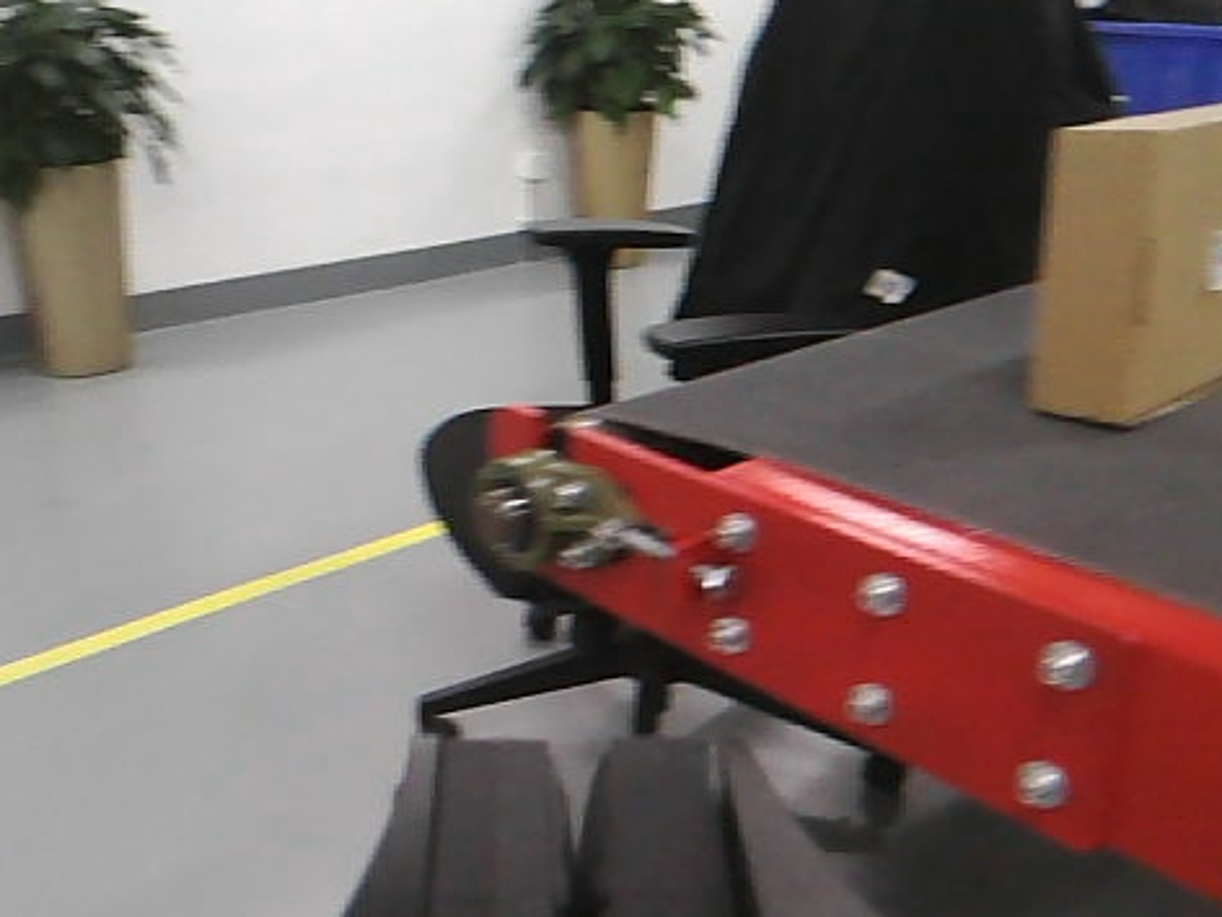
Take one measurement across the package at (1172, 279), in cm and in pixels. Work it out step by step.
True span ≈ 17.8 cm
Edges: (1157, 417), (1191, 110)
Span in the image = √((1191 − 1157)² + (417 − 110)²) = 309 px
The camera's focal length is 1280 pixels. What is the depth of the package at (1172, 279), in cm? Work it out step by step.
Distance from the camera = focal length × true span ÷ span in the image = 1280 × 17.8 ÷ 309 = 73.7 cm
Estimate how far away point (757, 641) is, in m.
0.663
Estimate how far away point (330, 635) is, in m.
2.131
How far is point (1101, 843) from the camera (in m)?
0.511
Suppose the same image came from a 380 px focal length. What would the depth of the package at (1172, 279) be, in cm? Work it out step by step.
Distance from the camera = focal length × true span ÷ span in the image = 380 × 17.8 ÷ 309 = 21.9 cm
